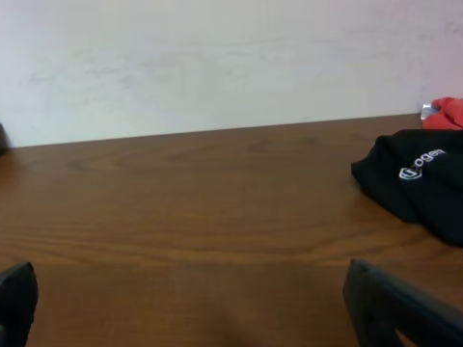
### How much further along its pointing direction must the tool tip go to reach the level of the black garment at (427, 172)? (in cm)
22.5cm

### Tell me the sideways offset of the black garment at (427, 172) relative to the end effector. (in cm)
right: 24.9cm

